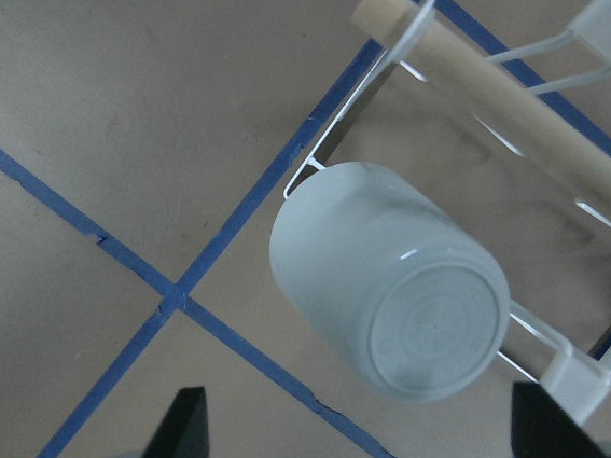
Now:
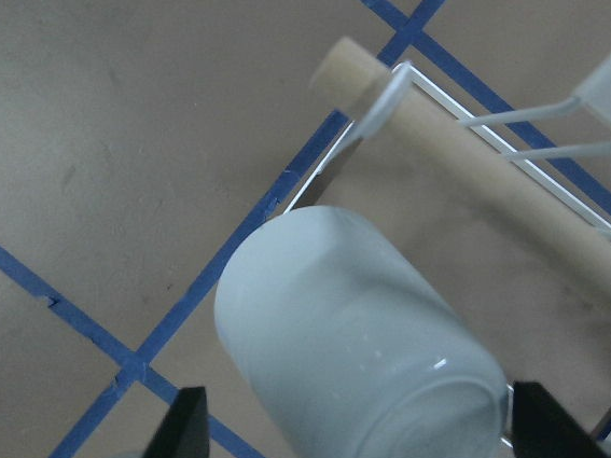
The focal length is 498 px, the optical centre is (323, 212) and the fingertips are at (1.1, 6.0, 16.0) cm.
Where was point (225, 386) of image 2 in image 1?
[258, 313]
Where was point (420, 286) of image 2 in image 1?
[436, 209]
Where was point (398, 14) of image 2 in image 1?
out of view
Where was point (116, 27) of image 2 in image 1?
out of view
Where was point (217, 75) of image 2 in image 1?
[245, 29]
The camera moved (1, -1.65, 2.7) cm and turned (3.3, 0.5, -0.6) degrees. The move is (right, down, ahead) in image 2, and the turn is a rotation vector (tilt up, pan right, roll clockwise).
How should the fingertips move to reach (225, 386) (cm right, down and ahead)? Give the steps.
Match in image 1: (258, 313)
Lens distortion: small
With the camera's turn undone = (258, 313) rotated by (-3.3, -0.5, 0.6) degrees = (251, 343)
Disparity in y = 343 - 386 = -43 px
Pixels from centre = 343 - 212 = 131 px
Depth = (focal length * move down - pixels from centre * move ahead) / disparity = (498 * (-1.65) - 131 * 2.7) / (-43) = (-821.7 - 353.7) / (-43) = -1175.4 / (-43) = 27.3 cm
Right of the camera = (x - centre x) * depth / focal length = (225 - 323) * 27.3 / 498 = -5.4 cm
Down from the camera = (y - centre y) * depth / focal length = (386 - 212) * 27.3 / 498 = 9.5 cm
Offset = (right, down, depth) - fingertips = (-5.4, 9.5, 27.3) - (1.1, 6.0, 16.0) = (-6.5, 3.5, 11.3) cm
Between the fingers? no
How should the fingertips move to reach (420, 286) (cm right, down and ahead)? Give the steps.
Match in image 1: (436, 209)
Lens distortion: small
With the camera's turn undone = (436, 209) rotated by (-3.3, -0.5, 0.6) degrees = (431, 239)
Disparity in y = 239 - 286 = -47 px
Pixels from centre = 239 - 212 = 27 px
Depth = (focal length * move down - pixels from centre * move ahead) / disparity = (498 * (-1.65) - 27 * 2.7) / (-47) = (-821.7 - 72.9) / (-47) = -894.6 / (-47) = 19.0 cm
Right of the camera = (x - centre x) * depth / focal length = (420 - 323) * 19.0 / 498 = 3.7 cm
Down from the camera = (y - centre y) * depth / focal length = (286 - 212) * 19.0 / 498 = 2.8 cm
Offset = (right, down, depth) - fingertips = (3.7, 2.8, 19.0) - (1.1, 6.0, 16.0) = (2.6, -3.2, 3.0) cm
Between the fingers? no
